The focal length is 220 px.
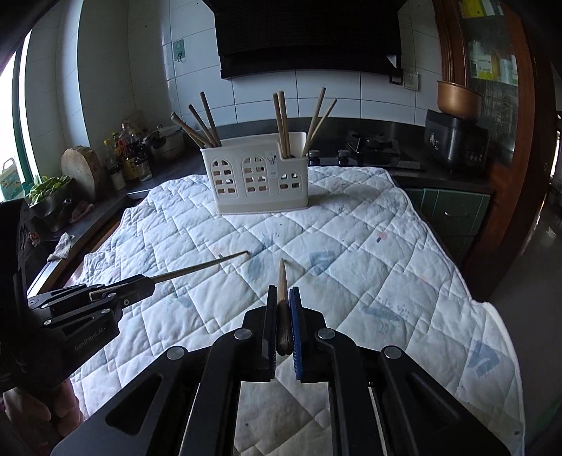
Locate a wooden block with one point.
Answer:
[82,168]

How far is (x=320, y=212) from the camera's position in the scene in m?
0.41

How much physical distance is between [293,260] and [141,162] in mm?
861

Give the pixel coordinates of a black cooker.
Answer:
(456, 140)

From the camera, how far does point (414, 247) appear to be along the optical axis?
307 millimetres

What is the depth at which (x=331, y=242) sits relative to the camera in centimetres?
33.9

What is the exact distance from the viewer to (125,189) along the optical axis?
77.7 centimetres

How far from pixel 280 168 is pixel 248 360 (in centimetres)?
34.8

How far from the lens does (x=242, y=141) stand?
0.40 metres

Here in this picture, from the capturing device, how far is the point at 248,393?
168 millimetres

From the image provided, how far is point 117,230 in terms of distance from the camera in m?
0.45

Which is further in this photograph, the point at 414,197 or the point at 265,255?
the point at 414,197

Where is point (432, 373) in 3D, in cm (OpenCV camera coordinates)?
(15.8, 14.0, 14.9)

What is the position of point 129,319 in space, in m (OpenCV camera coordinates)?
(-0.215, 0.114, 0.237)

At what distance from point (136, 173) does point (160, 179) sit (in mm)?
169

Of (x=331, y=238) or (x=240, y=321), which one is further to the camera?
(x=331, y=238)

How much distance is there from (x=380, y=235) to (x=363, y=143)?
0.60m

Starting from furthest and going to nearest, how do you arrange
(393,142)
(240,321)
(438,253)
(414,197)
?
(393,142) → (414,197) → (438,253) → (240,321)

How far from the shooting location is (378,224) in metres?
0.36
